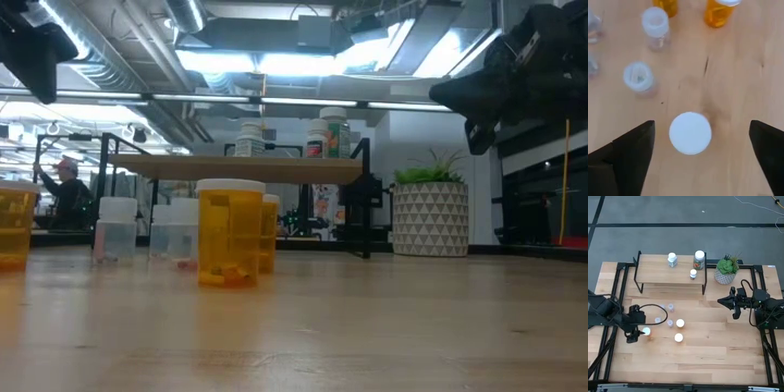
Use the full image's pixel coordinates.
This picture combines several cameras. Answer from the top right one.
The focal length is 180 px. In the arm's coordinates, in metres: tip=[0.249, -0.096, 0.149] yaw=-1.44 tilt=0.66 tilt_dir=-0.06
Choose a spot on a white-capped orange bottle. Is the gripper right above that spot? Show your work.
White-capped orange bottle: at (691, 133)
Spot straight below the gripper: (683, 140)
Gap right in the image ≈ 0.008 m
Gap up in the image ≈ 0.007 m
Image right, in the arm's axes = (cos(yaw), sin(yaw)) = (cos(-1.44), sin(-1.44)) = (0.130, -0.991)
Image up, in the arm's axes = (-sin(yaw), cos(yaw)) = (0.991, 0.130)
Move = gap right · image right + gap up · image up = 0.008 · (0.130, -0.991) + 0.007 · (0.991, 0.130) = (0.008, -0.007) m
New position = tip + move = (0.249, -0.096) + (0.008, -0.007) = (0.257, -0.103) m
Distance to move = √(0.008² + (-0.007)²) = 0.011 m
Lined up (within 0.02 m)? 0.011 < 0.02, so yes
